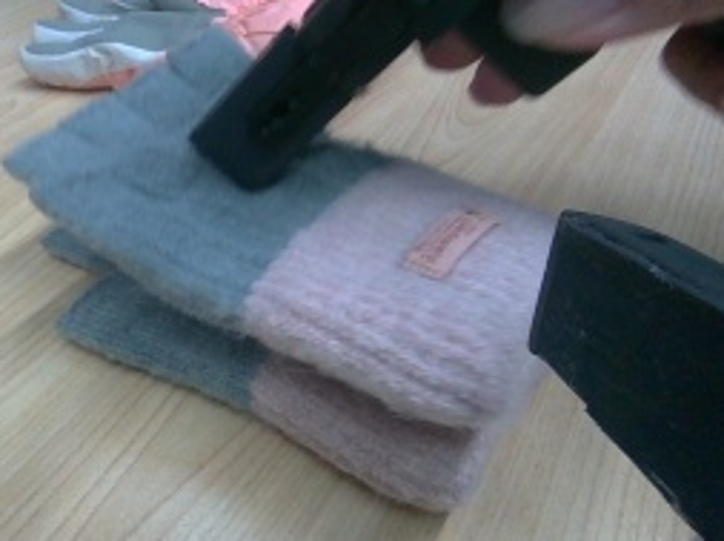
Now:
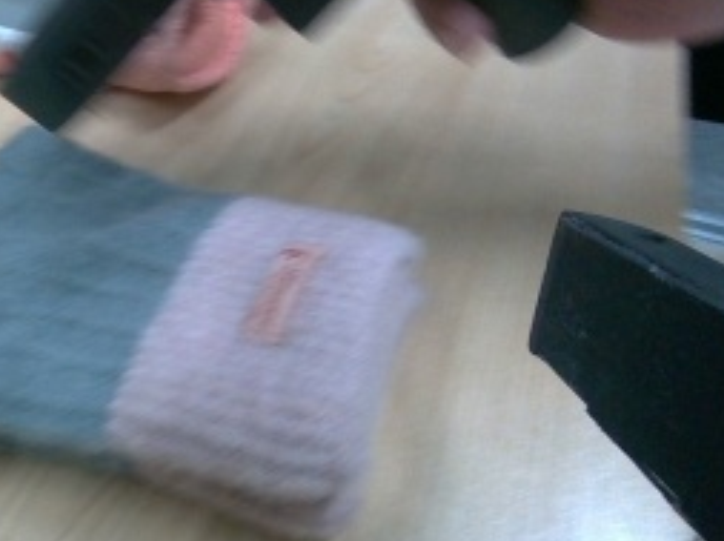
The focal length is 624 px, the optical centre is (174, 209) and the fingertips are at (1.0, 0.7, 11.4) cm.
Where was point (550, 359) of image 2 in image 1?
[705, 345]
